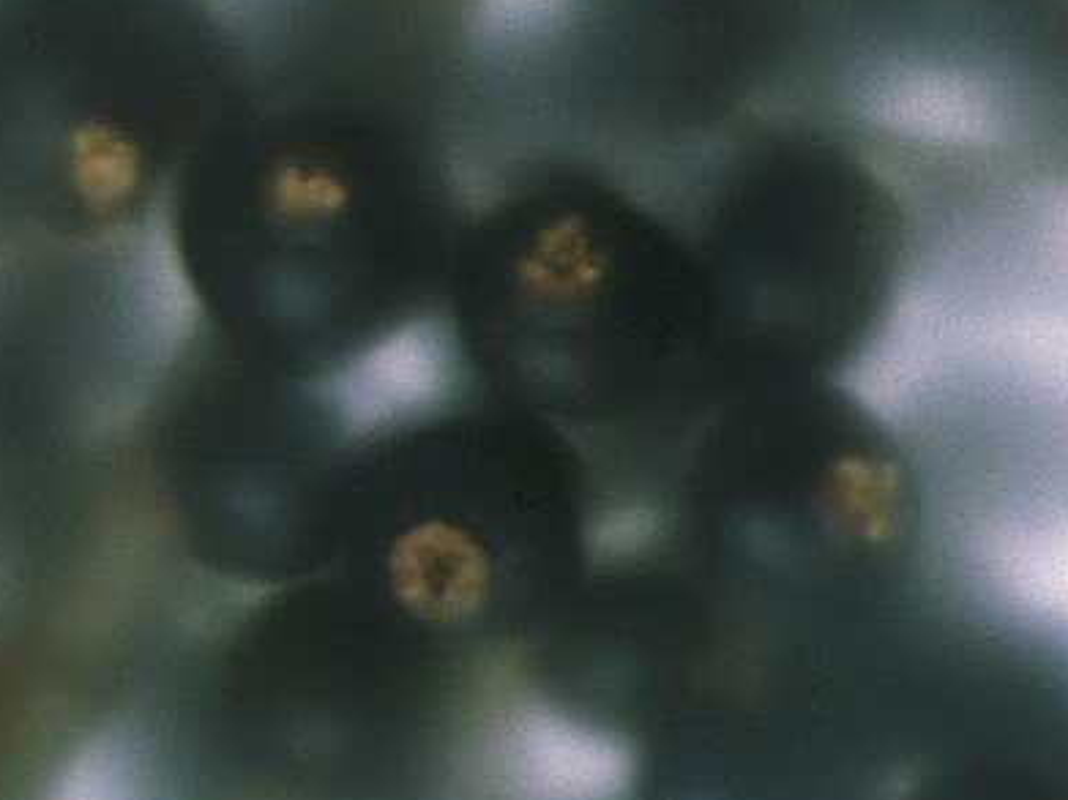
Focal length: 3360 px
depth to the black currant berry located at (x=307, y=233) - 161 millimetres
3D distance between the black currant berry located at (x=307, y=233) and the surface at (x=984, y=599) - 38 millimetres
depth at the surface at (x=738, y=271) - 164 millimetres
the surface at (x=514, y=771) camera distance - 168 millimetres
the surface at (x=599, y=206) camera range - 162 millimetres
